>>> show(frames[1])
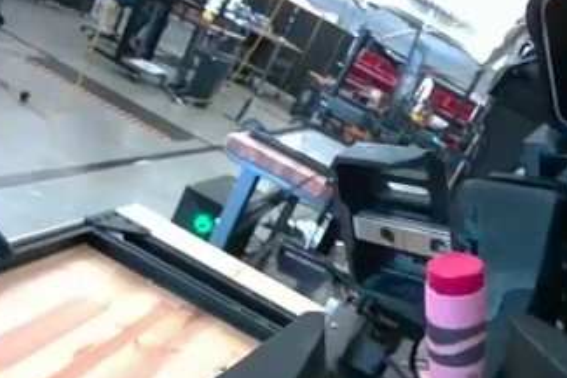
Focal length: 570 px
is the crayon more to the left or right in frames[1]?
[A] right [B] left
[A] right
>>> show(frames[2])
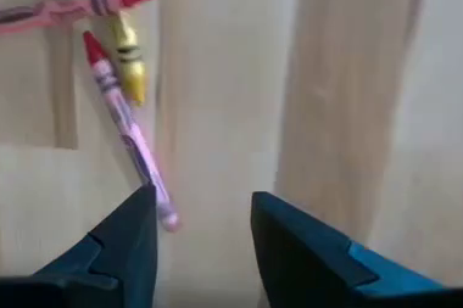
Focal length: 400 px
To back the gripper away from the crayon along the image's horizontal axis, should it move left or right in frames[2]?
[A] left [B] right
[B] right
